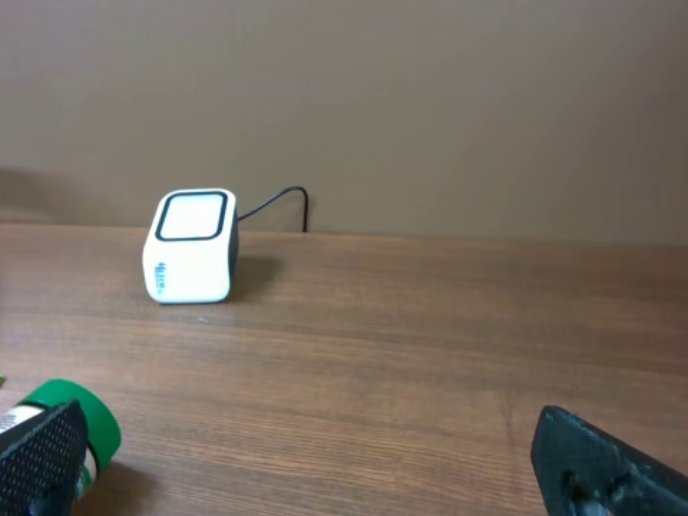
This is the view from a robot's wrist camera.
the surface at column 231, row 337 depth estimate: 43.0 cm
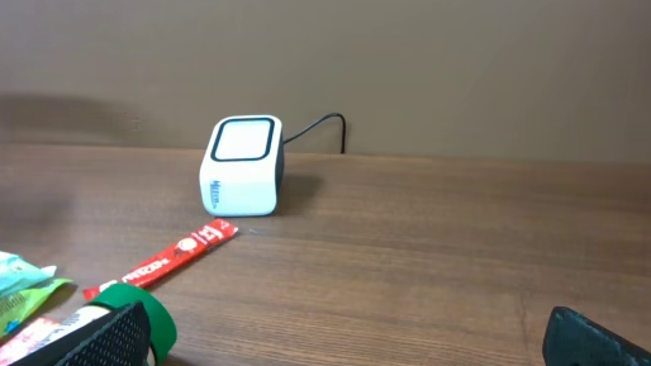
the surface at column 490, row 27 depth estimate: 51.9 cm
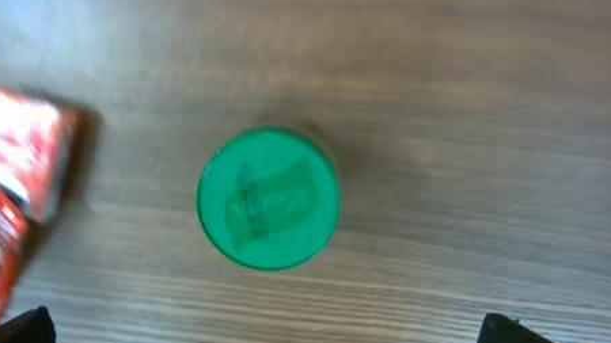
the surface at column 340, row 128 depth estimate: 27.4 cm
